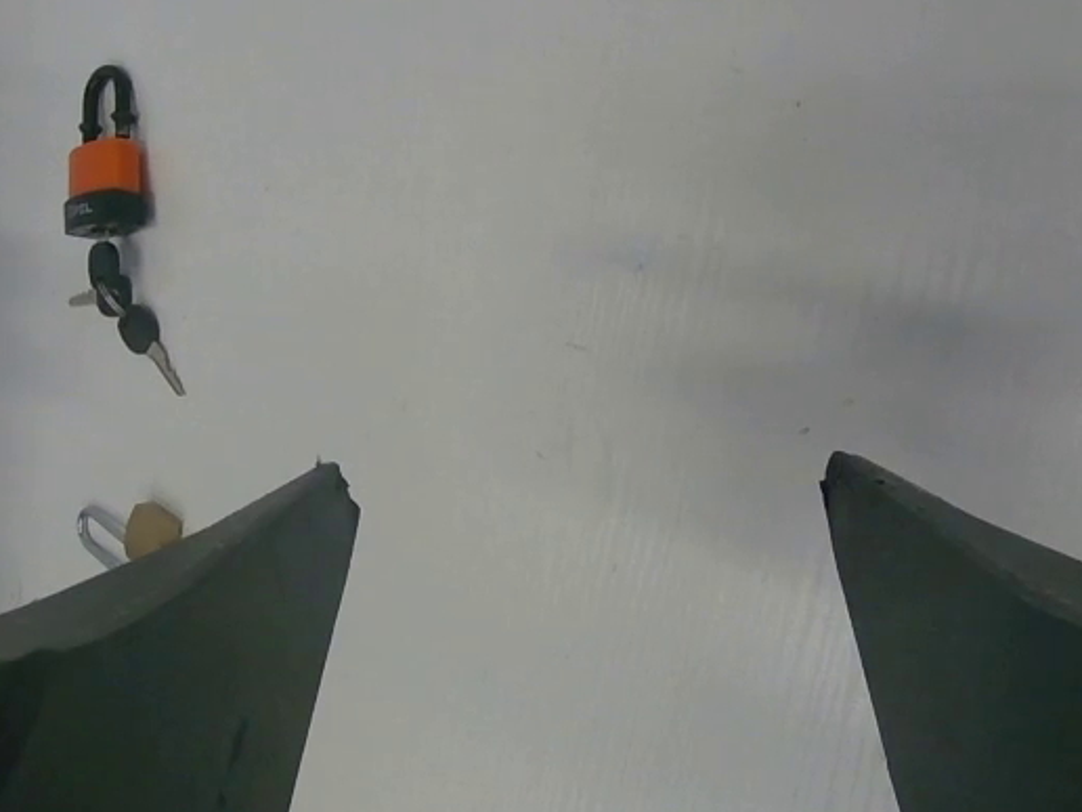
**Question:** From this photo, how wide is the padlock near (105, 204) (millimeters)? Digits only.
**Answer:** 32

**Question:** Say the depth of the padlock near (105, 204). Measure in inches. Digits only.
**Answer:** 15.0

